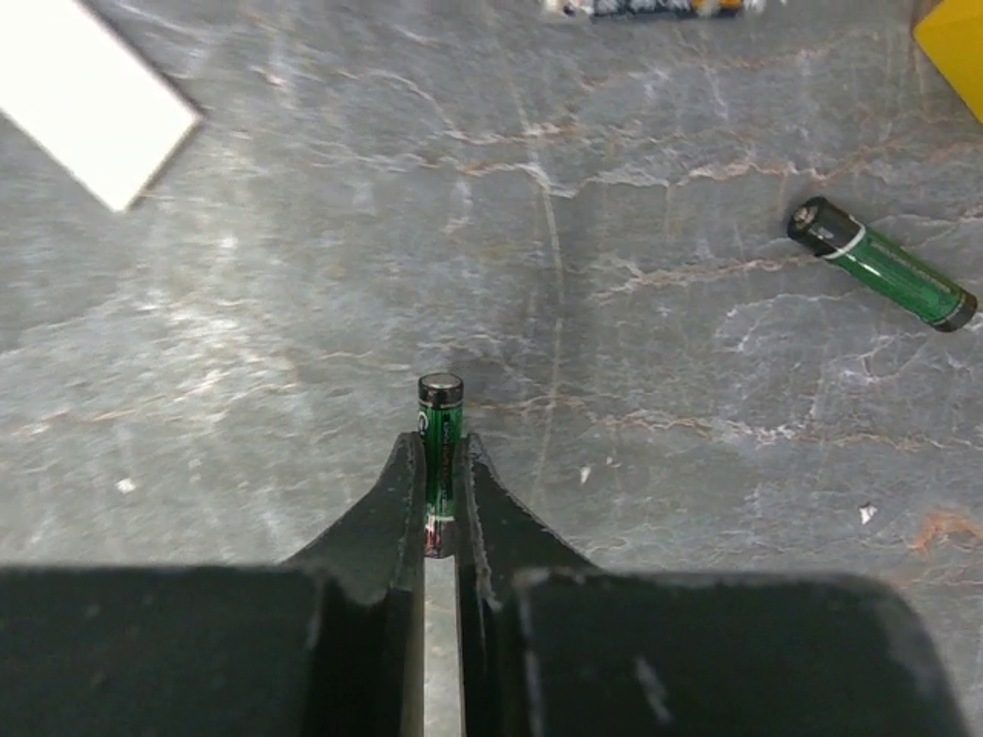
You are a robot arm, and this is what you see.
| the green battery at 848,244 span | 4.4 cm |
